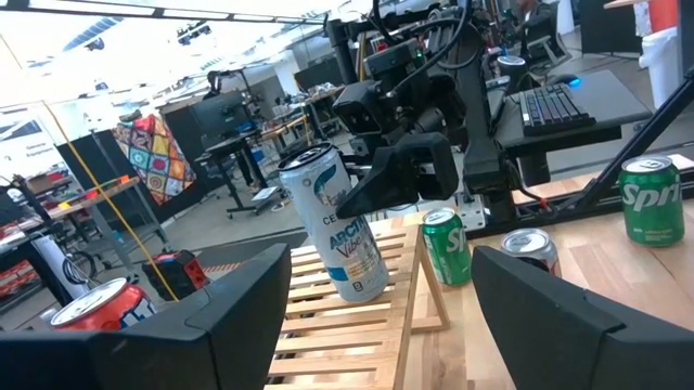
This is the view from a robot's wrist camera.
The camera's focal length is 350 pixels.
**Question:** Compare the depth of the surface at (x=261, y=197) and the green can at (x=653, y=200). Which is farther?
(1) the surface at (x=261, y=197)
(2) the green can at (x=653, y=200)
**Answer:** (1)

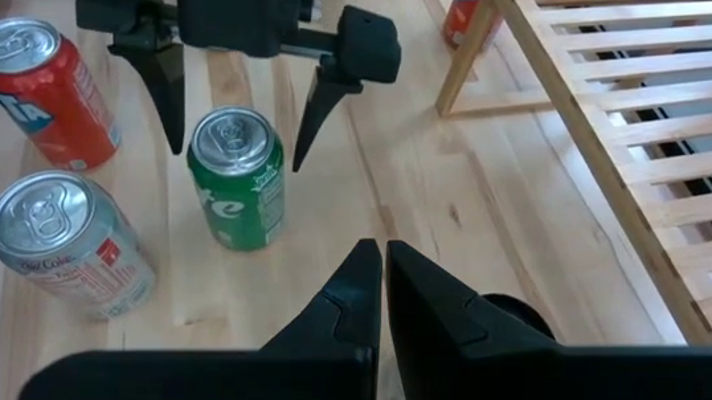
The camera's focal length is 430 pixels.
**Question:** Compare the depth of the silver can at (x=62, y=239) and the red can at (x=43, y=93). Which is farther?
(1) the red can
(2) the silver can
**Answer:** (1)

